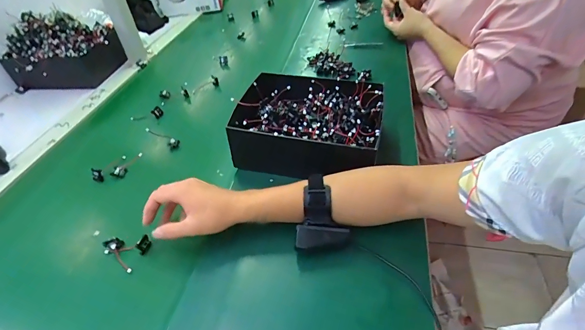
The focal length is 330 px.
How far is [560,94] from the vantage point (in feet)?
2.653

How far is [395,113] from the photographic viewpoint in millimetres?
882

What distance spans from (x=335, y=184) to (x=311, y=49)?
57.3 cm

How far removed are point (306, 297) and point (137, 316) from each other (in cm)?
21.5

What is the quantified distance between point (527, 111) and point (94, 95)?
1090 mm

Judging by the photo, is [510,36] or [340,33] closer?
[510,36]

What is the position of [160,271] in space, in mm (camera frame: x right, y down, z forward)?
(-178, 144, 442)

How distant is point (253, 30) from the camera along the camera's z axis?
1795mm

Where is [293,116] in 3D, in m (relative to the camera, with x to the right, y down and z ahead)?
(0.002, -0.078, 0.529)

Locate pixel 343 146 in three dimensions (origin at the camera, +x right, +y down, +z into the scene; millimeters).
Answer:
(73, -26, 470)

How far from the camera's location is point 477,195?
316mm

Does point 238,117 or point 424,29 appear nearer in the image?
point 238,117

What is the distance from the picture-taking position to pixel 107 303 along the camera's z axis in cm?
41.6

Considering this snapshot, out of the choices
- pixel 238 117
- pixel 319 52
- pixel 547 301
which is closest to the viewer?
pixel 238 117

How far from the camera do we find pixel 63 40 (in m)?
0.812

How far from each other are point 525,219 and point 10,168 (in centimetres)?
79.2

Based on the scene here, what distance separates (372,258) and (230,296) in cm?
18.9

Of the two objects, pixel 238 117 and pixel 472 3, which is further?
pixel 472 3

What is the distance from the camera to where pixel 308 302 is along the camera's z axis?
0.408m

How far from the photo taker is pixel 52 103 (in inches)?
31.87

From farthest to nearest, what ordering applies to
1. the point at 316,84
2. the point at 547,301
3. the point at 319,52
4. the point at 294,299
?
the point at 547,301 → the point at 319,52 → the point at 316,84 → the point at 294,299

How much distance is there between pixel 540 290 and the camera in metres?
1.092

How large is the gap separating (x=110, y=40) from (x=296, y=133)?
68.0 cm
